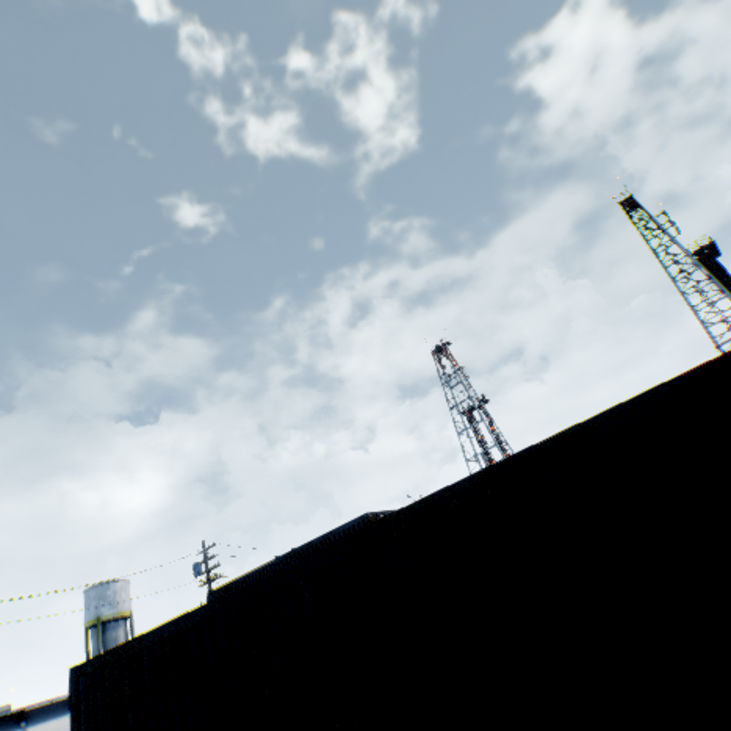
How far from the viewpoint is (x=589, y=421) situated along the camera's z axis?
11.3 ft

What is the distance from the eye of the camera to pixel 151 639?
6.46 metres

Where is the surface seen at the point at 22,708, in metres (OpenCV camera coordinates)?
(-9.02, 9.06, 12.80)

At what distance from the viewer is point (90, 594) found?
153ft

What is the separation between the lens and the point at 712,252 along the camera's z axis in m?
56.8

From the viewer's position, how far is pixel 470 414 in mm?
78653

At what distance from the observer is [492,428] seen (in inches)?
2961

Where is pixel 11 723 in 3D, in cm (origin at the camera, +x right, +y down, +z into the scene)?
(-923, 940, 1269)

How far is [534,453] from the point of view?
3.66 m

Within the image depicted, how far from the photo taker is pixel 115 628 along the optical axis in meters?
45.9

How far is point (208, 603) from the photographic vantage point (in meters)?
5.79
